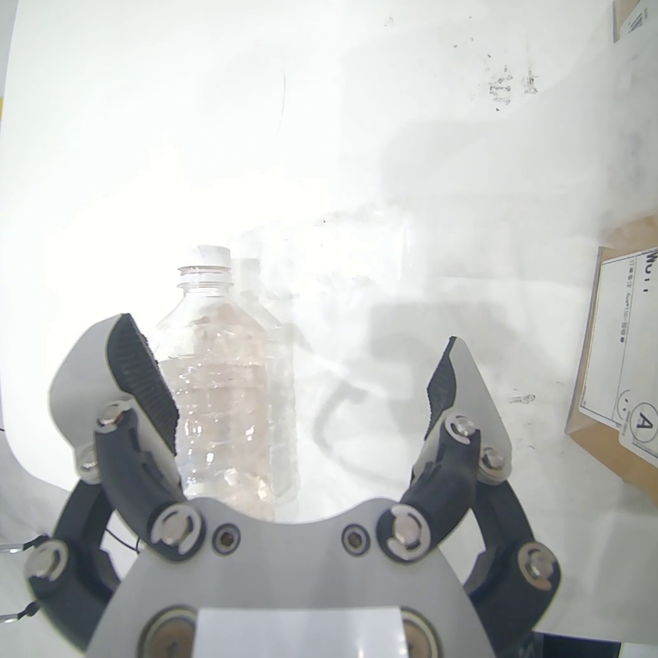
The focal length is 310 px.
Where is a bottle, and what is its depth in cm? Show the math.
Position in the image: (246, 269)
Edge pixels: (253, 258), (297, 493)
Apparent span = √((297 - 253)² + (493 - 258)²) = 239 px
Physical span ≈ 16.1 cm
Distance = focal length × physical span / apparent span = 310 × 16.1 / 239 = 20.9 cm
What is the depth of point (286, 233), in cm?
19.0
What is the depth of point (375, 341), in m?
0.182
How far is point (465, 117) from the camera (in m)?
0.156
